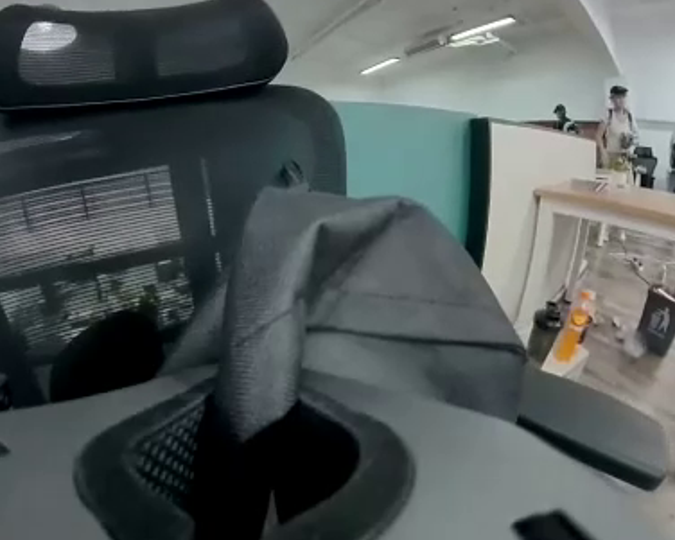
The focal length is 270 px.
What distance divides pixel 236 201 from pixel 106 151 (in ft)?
0.499

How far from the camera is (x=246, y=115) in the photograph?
0.282m

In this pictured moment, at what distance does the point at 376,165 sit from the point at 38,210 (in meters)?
0.527

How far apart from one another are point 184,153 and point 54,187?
0.142m

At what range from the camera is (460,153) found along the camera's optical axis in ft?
2.260

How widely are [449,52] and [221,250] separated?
6021mm

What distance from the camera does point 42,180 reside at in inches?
5.81

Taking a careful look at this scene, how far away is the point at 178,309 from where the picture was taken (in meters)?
0.242

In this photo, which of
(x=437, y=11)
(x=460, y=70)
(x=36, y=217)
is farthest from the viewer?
(x=460, y=70)

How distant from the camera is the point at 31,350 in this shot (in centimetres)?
15.0

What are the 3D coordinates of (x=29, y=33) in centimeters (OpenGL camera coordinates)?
(-28.8, 23.8, -9.0)

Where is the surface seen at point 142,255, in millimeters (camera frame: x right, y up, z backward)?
(-187, 10, -218)

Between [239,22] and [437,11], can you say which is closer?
[239,22]

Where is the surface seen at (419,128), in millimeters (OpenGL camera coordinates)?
(195, 305, -572)

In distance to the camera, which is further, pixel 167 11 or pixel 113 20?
pixel 167 11

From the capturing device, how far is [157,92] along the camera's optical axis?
0.215 metres

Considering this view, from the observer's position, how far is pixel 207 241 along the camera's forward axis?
0.850ft

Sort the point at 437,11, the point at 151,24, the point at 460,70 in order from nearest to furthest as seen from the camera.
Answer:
the point at 151,24
the point at 437,11
the point at 460,70

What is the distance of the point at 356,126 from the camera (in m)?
0.450

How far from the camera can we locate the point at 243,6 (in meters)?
0.230

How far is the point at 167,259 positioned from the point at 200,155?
12.2 cm

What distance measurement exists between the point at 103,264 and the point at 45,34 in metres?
0.267

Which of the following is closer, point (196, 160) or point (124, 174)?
point (124, 174)
